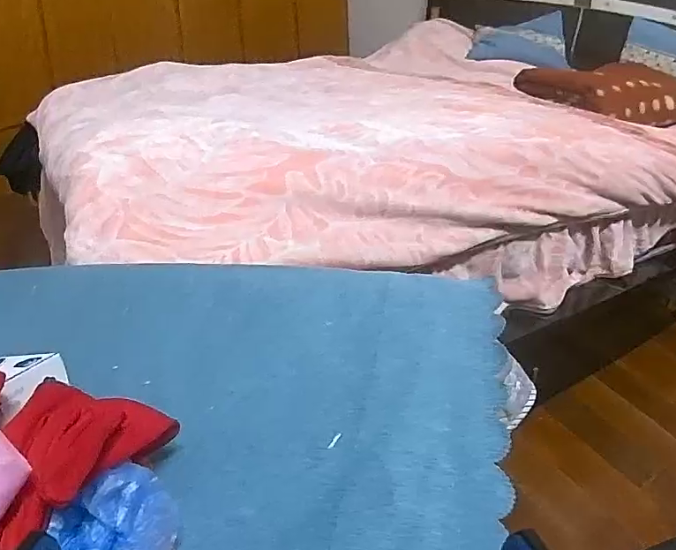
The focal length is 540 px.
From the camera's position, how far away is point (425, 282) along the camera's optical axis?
0.427 metres

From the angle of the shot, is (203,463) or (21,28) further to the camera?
(21,28)

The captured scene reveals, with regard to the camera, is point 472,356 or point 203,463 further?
point 472,356

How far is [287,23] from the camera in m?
3.180

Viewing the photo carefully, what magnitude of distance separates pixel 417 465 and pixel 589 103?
134.6 cm

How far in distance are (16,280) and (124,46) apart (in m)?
2.751

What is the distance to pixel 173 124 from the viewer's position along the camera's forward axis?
750 mm

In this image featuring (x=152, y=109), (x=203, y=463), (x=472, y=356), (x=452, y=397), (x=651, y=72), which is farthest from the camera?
(x=651, y=72)

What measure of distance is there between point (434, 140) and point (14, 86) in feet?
8.625

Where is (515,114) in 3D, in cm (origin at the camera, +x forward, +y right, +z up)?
(106.8, 37.3, 34.9)

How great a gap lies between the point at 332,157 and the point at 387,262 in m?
0.161

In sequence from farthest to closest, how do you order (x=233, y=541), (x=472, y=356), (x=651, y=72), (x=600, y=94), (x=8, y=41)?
(x=8, y=41) > (x=651, y=72) > (x=600, y=94) > (x=472, y=356) > (x=233, y=541)

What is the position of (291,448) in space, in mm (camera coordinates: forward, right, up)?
(266, -23, -88)

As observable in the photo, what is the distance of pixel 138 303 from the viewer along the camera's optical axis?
0.404 m

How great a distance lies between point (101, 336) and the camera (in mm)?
362

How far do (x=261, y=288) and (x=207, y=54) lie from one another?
9.825 ft

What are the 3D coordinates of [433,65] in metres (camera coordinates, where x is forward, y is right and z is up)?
(2.056, 0.392, 0.855)

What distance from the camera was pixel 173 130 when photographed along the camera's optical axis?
726mm

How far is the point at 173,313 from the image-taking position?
0.388 metres

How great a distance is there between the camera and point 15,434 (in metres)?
0.191

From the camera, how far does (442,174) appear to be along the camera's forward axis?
74.0 centimetres

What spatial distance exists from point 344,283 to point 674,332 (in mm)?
1273

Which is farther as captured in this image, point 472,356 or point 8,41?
point 8,41
